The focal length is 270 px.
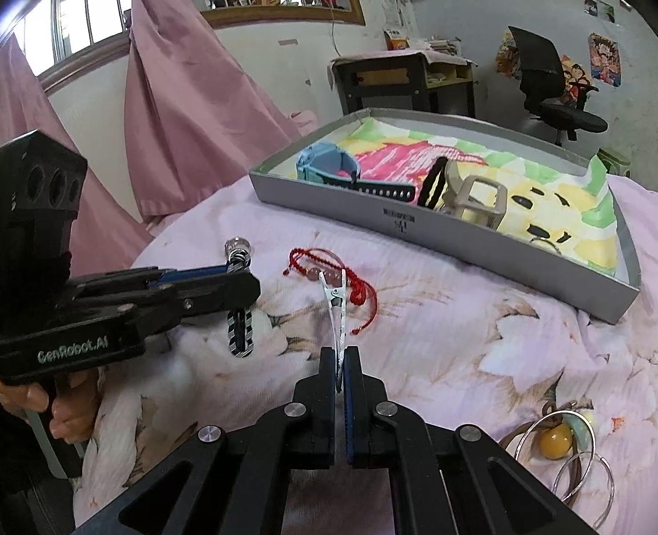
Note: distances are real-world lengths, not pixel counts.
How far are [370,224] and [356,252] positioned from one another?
0.034 m

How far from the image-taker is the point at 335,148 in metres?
0.250

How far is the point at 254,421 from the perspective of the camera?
9.6 cm

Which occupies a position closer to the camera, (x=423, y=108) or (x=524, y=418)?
(x=524, y=418)

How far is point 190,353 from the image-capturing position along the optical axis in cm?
12.1

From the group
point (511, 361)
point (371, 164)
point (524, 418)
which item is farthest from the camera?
point (371, 164)

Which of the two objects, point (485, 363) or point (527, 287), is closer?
point (485, 363)

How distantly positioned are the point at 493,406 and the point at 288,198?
220 mm

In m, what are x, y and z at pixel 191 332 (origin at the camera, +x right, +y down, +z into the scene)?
(-0.073, 0.033, 0.130)

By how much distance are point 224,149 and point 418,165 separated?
0.463 metres

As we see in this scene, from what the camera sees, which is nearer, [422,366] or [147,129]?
[422,366]

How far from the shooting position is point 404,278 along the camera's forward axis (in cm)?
15.7

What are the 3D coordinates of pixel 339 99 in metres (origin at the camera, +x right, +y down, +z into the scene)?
(0.042, -0.724, 1.014)

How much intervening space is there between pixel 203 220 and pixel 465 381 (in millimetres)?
260

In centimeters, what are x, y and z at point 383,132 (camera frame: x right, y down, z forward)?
(7.8, -19.8, 36.0)

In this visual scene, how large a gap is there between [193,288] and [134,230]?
495 millimetres

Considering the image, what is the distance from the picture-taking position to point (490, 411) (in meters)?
0.095

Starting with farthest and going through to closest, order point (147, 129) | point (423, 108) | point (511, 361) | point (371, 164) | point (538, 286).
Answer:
point (423, 108), point (147, 129), point (371, 164), point (538, 286), point (511, 361)

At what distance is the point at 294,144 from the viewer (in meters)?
0.300

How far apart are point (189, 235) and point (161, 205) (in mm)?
443

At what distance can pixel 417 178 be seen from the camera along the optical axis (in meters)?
0.253

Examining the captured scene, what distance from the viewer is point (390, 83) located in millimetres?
866

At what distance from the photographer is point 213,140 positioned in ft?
1.729
